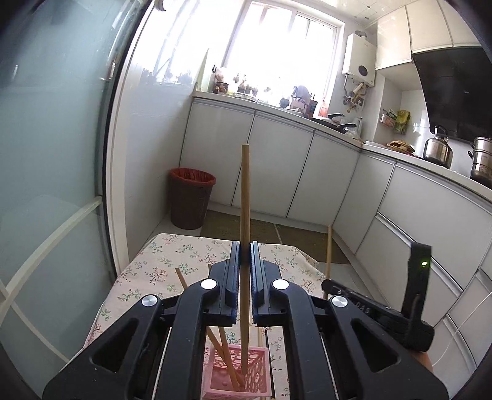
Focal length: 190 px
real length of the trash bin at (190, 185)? Around 36.8 cm
